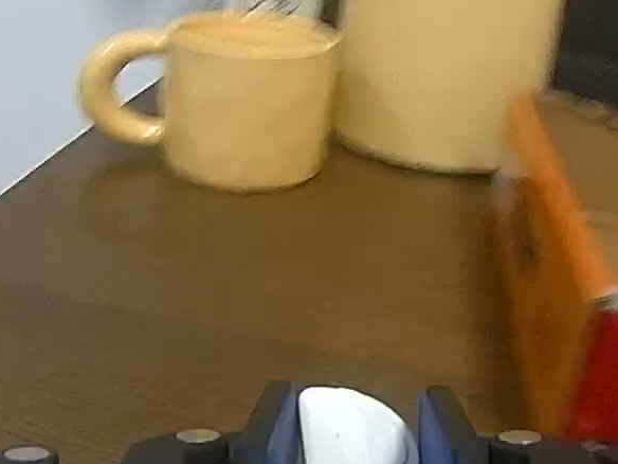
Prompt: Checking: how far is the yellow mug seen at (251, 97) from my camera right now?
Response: 40 cm.

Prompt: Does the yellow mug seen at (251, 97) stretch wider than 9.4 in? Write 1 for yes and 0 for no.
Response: 0

